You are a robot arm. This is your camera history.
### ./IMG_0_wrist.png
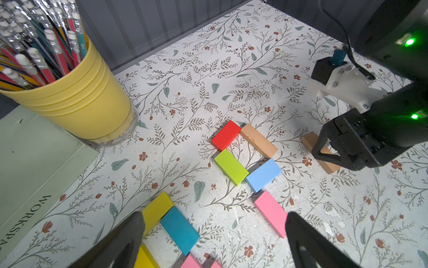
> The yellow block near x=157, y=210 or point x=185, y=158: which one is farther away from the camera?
point x=185, y=158
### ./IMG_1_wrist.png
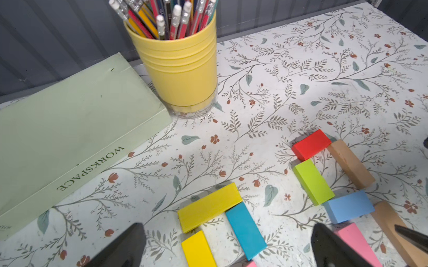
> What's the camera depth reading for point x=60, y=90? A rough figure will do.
33cm
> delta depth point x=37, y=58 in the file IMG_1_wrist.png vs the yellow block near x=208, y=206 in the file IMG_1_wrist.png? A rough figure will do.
14cm
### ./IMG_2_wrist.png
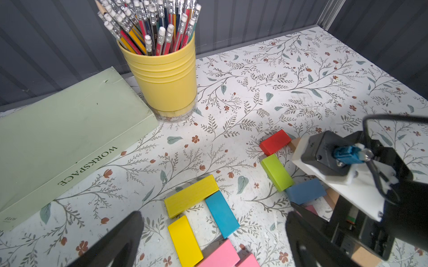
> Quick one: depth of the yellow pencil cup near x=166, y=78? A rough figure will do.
23cm
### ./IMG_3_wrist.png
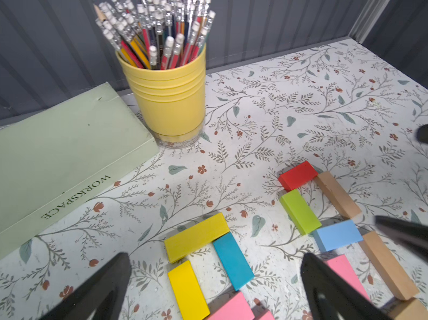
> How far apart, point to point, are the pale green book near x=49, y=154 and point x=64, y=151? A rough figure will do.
2cm
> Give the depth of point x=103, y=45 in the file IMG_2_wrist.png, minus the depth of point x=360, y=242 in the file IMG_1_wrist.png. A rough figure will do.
15cm
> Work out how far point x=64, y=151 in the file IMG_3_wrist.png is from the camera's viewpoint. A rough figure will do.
28cm
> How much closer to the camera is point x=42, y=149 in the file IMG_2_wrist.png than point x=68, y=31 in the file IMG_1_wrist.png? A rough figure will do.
12cm
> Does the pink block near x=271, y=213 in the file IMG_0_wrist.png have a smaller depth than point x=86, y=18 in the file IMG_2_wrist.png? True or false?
true
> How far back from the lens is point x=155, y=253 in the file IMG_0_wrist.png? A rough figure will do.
23cm
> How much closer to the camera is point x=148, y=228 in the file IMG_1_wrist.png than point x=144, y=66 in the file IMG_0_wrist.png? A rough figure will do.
15cm
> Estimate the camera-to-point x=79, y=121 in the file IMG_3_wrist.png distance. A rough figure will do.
31cm
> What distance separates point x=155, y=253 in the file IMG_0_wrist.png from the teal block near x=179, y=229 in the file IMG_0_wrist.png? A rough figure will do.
5cm
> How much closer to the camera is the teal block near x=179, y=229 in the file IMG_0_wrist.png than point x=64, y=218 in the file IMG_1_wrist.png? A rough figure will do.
4cm
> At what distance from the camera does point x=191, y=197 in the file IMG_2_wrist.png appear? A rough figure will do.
25cm
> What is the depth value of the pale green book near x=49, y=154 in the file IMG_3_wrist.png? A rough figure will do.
28cm
